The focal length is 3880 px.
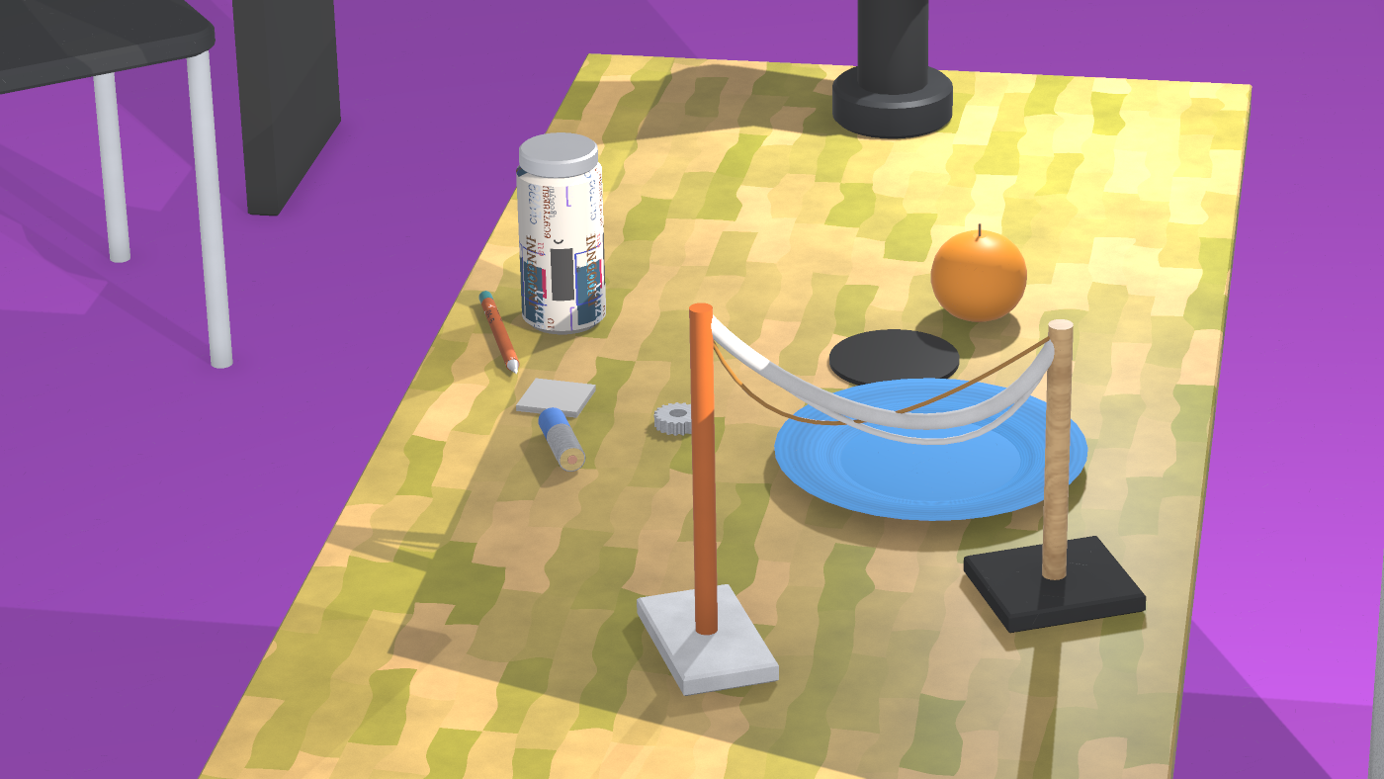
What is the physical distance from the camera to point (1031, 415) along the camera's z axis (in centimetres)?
297.5

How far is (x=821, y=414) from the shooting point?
2982mm

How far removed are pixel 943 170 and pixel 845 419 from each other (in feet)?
2.75

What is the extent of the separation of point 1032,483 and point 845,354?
27.4cm

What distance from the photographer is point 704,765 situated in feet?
8.37

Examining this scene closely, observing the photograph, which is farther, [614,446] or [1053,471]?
[614,446]

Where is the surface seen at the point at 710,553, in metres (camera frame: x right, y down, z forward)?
(0.012, 0.112, 2.647)

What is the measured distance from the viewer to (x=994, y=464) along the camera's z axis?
292.1 centimetres

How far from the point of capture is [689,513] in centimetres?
286.7

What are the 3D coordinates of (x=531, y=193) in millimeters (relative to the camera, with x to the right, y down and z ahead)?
(-128, -157, 3095)

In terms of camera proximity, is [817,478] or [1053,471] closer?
[1053,471]

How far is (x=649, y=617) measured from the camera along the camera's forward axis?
8.857 feet

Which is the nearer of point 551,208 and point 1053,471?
point 1053,471

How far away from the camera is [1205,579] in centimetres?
444.4

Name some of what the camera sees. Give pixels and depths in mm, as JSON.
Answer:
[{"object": "plate", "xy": [924, 472], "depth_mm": 2911}, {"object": "pen", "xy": [499, 331], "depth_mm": 3130}]

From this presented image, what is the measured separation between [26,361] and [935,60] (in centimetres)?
159.4

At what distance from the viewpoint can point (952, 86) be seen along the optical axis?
11.596 ft

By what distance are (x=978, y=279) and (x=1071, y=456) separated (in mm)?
250
